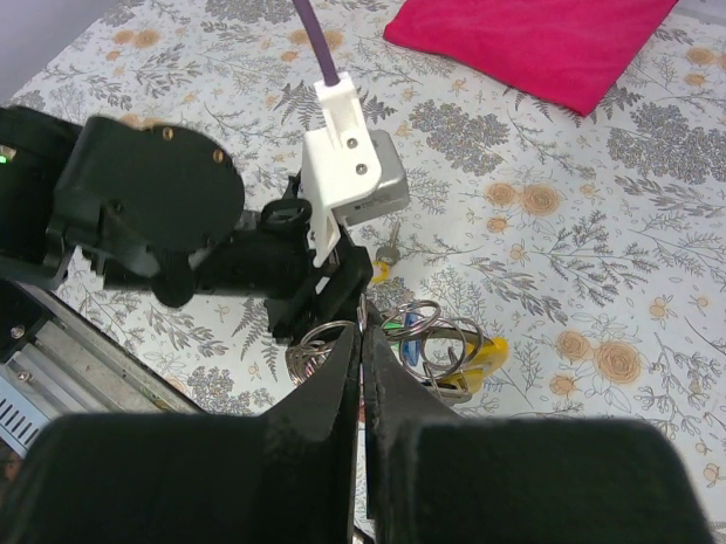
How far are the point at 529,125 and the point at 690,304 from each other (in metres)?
0.25

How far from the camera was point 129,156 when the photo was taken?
178mm

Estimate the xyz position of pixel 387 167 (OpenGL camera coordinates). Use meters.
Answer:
(0.012, 0.054, -0.237)

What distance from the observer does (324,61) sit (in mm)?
224

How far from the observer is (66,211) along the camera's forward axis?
7.72 inches

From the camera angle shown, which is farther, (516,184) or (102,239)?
(516,184)

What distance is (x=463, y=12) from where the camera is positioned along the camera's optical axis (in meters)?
0.59

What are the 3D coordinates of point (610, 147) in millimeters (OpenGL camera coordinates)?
(275, 138, -504)

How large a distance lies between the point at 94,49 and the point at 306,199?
0.63m

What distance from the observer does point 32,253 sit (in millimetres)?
215

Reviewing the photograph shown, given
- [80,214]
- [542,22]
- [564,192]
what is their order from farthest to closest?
[542,22]
[564,192]
[80,214]

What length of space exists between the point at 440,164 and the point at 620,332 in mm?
255

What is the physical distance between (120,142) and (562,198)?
0.44 meters

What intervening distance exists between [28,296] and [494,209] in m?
0.52

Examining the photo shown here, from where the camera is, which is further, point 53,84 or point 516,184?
point 53,84

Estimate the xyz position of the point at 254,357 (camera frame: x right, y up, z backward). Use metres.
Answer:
(-0.108, -0.085, -0.457)

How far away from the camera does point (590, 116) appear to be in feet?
1.72

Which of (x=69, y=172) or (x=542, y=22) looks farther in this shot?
(x=542, y=22)

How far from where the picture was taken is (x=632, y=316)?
16.77 inches

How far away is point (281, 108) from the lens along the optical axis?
0.59 metres

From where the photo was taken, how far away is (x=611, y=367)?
1.344 feet

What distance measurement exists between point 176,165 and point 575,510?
19.1 centimetres

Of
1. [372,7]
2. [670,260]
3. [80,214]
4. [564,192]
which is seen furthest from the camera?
[372,7]
